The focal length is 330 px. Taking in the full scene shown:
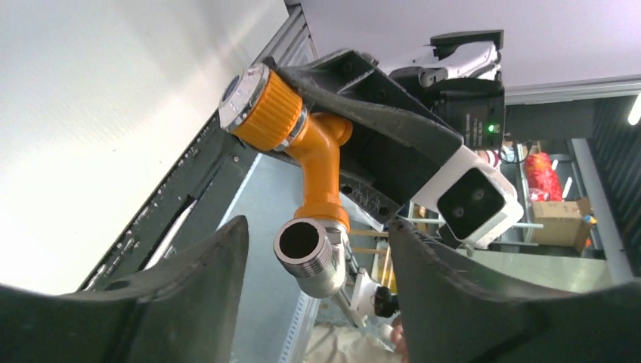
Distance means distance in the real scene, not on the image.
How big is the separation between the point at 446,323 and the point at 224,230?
0.080 m

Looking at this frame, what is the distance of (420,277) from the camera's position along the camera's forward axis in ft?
0.324

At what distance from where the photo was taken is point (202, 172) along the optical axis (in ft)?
1.600

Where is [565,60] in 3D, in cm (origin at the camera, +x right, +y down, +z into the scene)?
(53.4, -26.7, 70.5)

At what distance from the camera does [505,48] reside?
2.363 ft

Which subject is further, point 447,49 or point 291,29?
point 291,29

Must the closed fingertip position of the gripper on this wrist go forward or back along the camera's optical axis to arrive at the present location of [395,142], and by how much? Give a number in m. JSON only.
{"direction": "forward", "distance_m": 0.075}

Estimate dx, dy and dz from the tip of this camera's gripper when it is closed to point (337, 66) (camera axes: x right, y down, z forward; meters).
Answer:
(0.011, -0.093, 0.061)

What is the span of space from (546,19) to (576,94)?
201 mm

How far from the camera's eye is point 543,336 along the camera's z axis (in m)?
0.050

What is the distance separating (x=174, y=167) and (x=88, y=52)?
0.163 meters

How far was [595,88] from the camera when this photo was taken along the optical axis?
0.717 m

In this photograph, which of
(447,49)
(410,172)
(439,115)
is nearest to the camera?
(410,172)

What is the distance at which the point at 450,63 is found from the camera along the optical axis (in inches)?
17.04

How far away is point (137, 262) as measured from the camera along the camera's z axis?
391 millimetres

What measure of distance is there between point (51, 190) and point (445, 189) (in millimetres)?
357

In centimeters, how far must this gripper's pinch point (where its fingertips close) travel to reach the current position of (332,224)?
0.7

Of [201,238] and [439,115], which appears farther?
[201,238]

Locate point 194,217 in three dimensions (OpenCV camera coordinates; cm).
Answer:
(-18.6, 5.0, 47.1)

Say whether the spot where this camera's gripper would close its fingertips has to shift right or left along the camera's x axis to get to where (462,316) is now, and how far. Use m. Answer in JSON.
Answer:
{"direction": "right", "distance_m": 0.032}

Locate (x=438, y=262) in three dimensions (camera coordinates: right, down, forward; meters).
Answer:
(0.033, 0.022, 0.090)

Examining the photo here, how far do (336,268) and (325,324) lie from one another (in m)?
0.970

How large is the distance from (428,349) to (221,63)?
0.533 m

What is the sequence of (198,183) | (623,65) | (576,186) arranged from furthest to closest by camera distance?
(576,186) > (623,65) > (198,183)

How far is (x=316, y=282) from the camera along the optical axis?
137mm

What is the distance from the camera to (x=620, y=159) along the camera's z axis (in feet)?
12.327

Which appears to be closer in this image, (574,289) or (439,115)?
(439,115)
